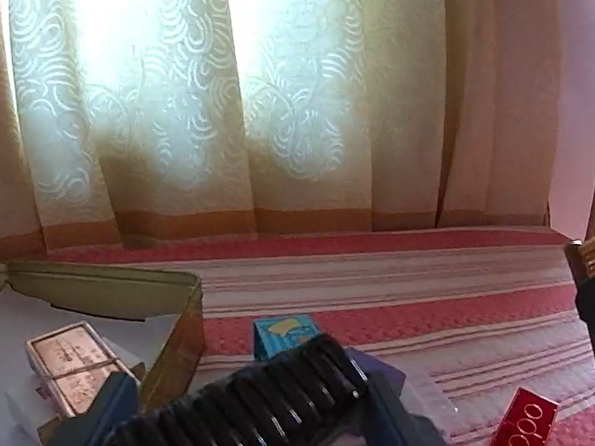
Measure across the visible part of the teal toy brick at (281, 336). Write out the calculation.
True size ~ 4.2 cm
Edges: (254, 340), (319, 332)
Apparent size = sqrt((319 - 254)**2 + (340 - 332)**2) = 65 px
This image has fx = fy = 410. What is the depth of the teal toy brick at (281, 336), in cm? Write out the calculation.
Distance from the camera = focal length * true size / apparent size = 410 * 4.2 / 65 = 26.5 cm
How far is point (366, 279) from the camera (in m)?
0.40
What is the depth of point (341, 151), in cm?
45.3
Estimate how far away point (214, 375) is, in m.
0.27
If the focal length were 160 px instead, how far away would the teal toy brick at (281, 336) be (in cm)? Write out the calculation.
Distance from the camera = focal length * true size / apparent size = 160 * 4.2 / 65 = 10.3 cm
